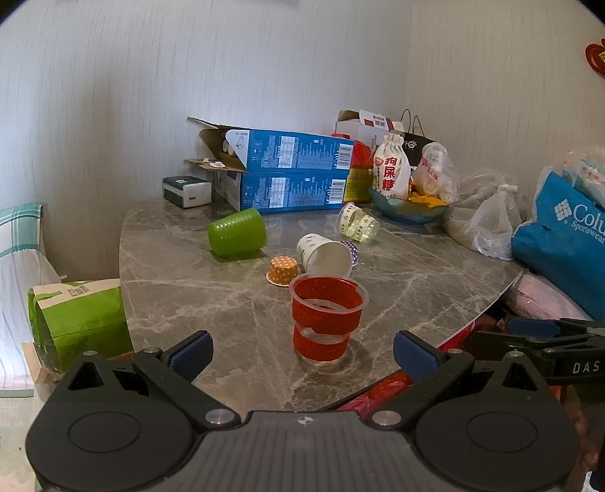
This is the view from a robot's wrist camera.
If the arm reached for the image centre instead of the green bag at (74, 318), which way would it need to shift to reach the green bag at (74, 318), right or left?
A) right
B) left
B

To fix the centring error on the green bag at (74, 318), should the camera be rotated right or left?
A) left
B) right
A

